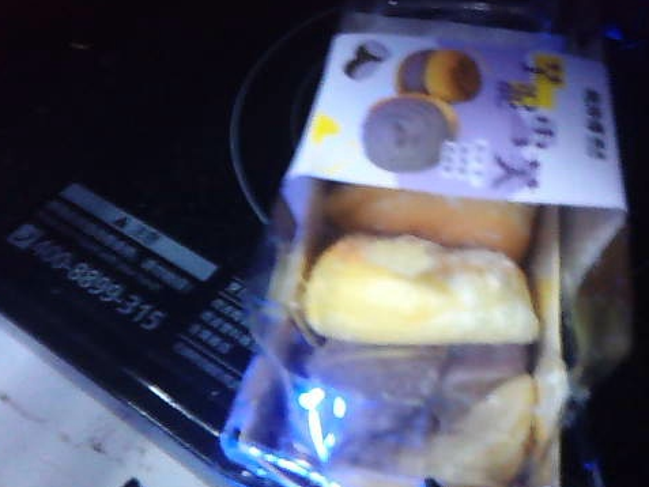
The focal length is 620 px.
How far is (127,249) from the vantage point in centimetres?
19.5

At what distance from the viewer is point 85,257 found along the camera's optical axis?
0.194 m

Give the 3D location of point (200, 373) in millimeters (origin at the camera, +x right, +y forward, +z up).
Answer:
(-34, 170, -35)

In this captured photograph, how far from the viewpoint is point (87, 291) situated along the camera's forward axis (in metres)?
0.186

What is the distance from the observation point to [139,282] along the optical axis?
188mm

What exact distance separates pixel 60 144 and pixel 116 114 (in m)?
0.022

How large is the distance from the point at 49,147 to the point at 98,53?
5.1cm

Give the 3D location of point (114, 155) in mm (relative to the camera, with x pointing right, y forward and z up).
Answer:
(-73, 219, 31)

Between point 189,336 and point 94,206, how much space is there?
2.41 inches

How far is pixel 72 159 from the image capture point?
0.713 ft

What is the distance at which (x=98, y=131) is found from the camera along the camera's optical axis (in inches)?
8.87

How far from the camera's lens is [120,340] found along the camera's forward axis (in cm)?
17.7

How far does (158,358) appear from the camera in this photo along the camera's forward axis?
0.567 ft

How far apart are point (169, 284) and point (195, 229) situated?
2.2cm

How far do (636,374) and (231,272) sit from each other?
11.8 centimetres

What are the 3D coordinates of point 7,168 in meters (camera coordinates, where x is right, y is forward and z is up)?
(-0.108, 0.215, 0.026)

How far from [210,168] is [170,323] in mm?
61

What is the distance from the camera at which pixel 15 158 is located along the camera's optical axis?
0.712 ft
